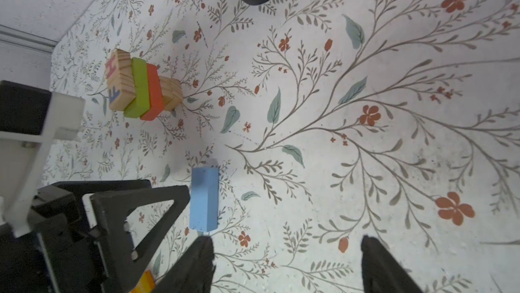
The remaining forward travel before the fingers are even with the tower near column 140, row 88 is 8 inches.
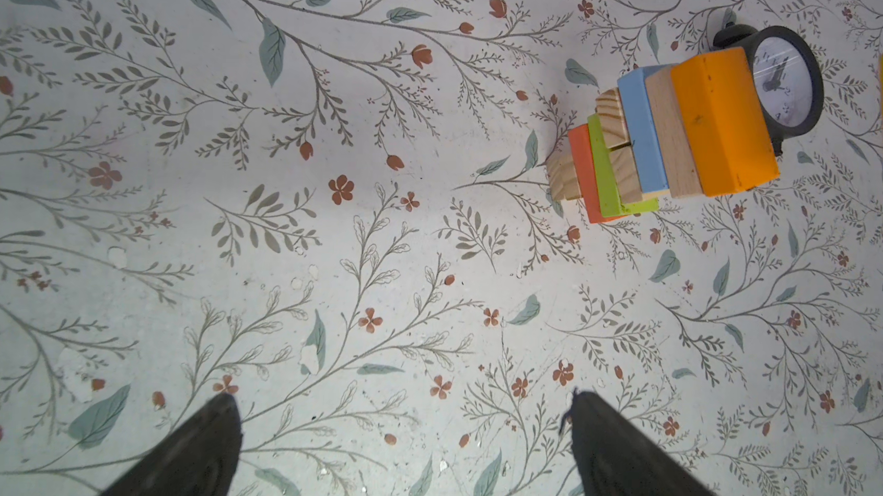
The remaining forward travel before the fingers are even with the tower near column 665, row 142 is 4 inches.
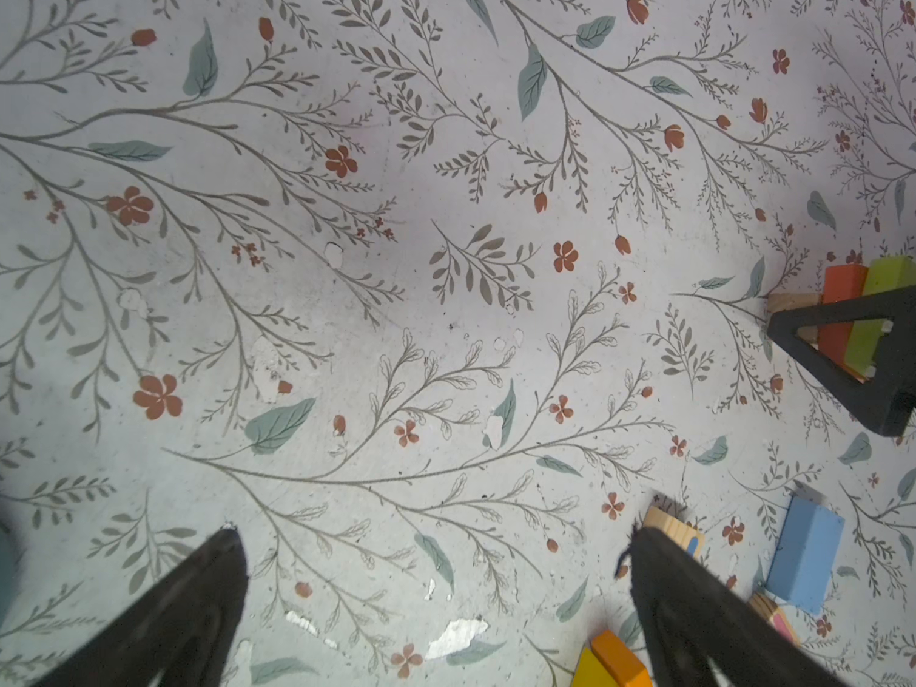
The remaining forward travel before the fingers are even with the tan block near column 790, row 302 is 7 inches.
